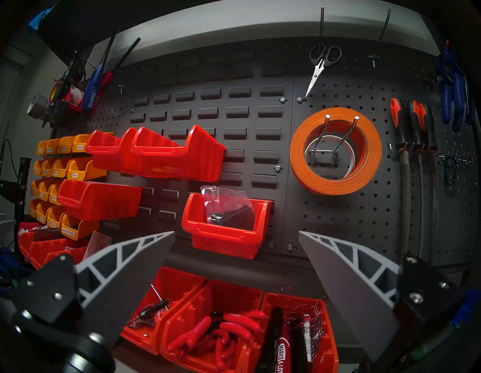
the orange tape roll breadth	117 mm.
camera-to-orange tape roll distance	213 mm.
